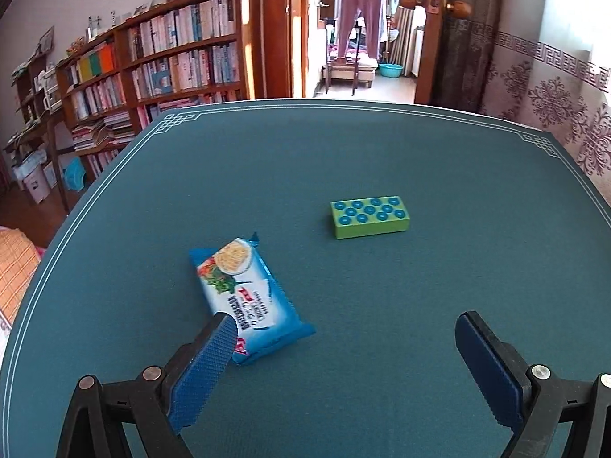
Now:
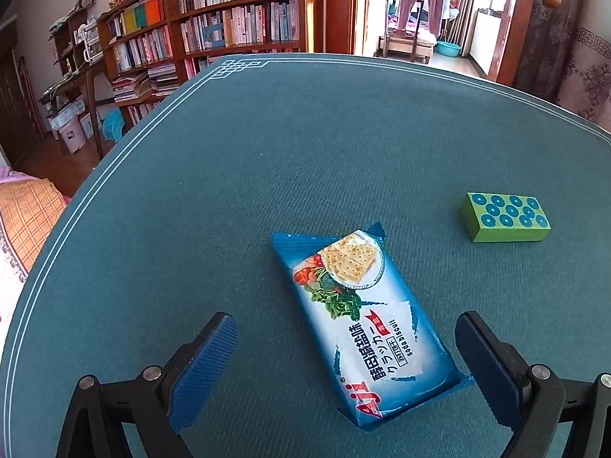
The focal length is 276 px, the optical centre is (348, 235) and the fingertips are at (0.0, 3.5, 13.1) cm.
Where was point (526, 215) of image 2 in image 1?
[383, 211]
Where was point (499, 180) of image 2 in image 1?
[377, 187]
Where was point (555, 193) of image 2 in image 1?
[436, 189]
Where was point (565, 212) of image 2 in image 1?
[441, 203]
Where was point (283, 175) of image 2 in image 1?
[203, 208]
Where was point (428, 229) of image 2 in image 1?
[301, 234]
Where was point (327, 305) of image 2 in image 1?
[216, 286]
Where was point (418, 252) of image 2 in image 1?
[288, 250]
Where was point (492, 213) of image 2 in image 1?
[349, 214]
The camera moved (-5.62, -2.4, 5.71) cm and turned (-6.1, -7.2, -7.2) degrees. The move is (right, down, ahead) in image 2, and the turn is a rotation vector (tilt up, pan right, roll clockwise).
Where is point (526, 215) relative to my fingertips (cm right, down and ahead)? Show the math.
Same point in image 1: (383, 211)
Lens distortion: too large to triangulate
Depth ≈ 15.2 cm
Right of the camera ≈ 11.5 cm
Down from the camera ≈ -1.3 cm
Offset = (right, down, depth) − fingertips = (11.5, -1.3, 15.2) − (0.0, 3.5, 13.1) = (11.5, -4.8, 2.1) cm
Between the fingers? no
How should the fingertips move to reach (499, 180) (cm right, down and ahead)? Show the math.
Same point in image 1: (377, 187)
Lens distortion: too large to triangulate
Depth ≈ 19.2 cm
Right of the camera ≈ 11.9 cm
Down from the camera ≈ -4.4 cm
Offset = (right, down, depth) − fingertips = (11.9, -4.4, 19.2) − (0.0, 3.5, 13.1) = (11.9, -7.9, 6.1) cm
Between the fingers? no
